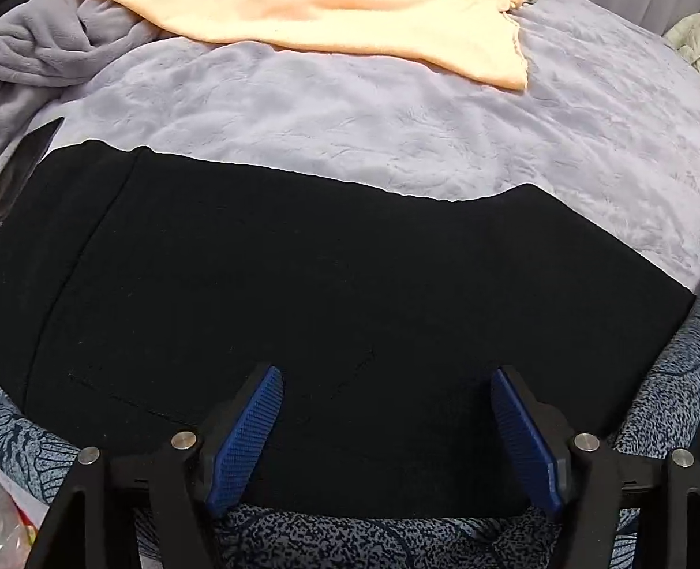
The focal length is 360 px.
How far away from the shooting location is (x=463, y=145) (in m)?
0.231

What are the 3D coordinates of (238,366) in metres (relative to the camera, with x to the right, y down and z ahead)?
(-0.042, 0.030, 0.126)

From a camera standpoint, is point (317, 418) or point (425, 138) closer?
point (317, 418)

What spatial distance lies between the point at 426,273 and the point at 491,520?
0.104m

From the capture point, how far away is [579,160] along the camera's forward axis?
0.771ft

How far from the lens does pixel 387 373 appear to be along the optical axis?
0.129 meters

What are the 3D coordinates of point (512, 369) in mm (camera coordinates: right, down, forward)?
(53, 29, 108)

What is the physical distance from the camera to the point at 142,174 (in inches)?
6.74

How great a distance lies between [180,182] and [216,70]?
182 mm

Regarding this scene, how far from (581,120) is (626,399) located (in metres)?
0.284

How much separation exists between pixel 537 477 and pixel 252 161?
0.215 m

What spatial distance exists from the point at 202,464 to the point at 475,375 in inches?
4.03

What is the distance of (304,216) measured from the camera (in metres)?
0.164

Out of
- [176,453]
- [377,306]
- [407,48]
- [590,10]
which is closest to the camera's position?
[176,453]

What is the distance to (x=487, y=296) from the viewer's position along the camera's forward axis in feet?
0.484

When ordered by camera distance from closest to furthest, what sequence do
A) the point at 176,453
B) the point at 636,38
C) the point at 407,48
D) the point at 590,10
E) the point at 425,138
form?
the point at 176,453 < the point at 425,138 < the point at 407,48 < the point at 636,38 < the point at 590,10

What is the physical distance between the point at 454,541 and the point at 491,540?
0.52 inches

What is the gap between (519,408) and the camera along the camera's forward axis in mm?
87

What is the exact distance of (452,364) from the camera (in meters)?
0.132

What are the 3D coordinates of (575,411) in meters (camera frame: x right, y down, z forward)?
(0.092, 0.054, 0.120)

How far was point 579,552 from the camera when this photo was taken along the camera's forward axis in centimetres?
3.7

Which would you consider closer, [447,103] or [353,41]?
[447,103]

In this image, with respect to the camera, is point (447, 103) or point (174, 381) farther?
point (447, 103)
